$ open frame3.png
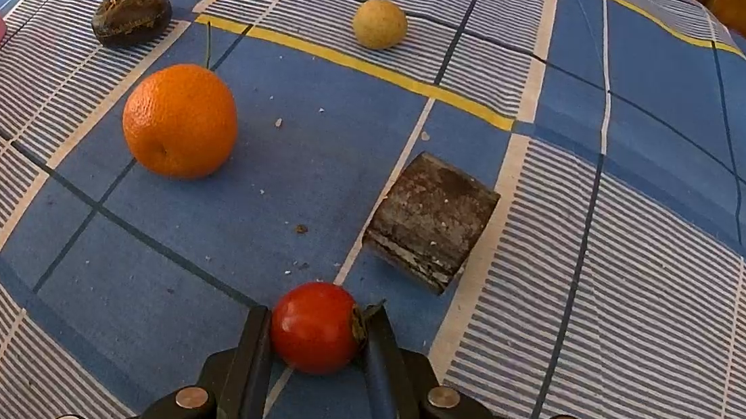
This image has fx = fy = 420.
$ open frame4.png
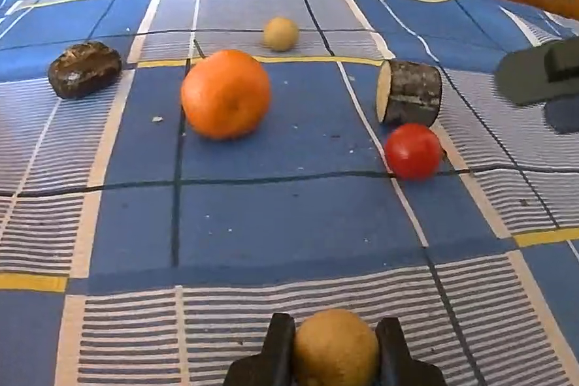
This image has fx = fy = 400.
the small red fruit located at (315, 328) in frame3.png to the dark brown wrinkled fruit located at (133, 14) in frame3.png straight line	16.9 cm
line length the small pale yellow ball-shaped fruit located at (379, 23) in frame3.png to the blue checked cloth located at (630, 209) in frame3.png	13.0 cm
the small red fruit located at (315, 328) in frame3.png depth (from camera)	10.5 cm
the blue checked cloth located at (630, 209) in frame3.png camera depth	13.0 cm
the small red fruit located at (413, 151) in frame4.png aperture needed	2.6 cm
